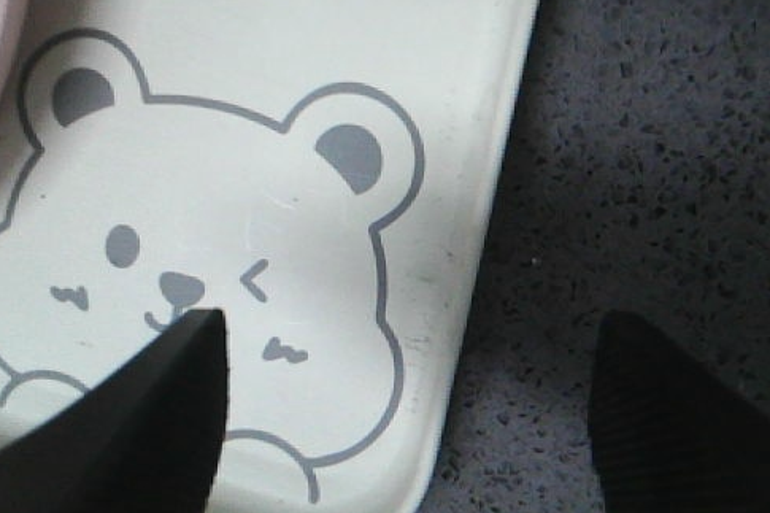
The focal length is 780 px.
Looking down the gripper's axis, the fingertips are behind the cream-white rectangular plastic tray by 8.3 cm.
The lateral shift required before the jaws line up with the cream-white rectangular plastic tray is 3.8 cm to the left.
In the tool frame, the up-or-down offset from the tool line to the cream-white rectangular plastic tray is 1.5 cm up.
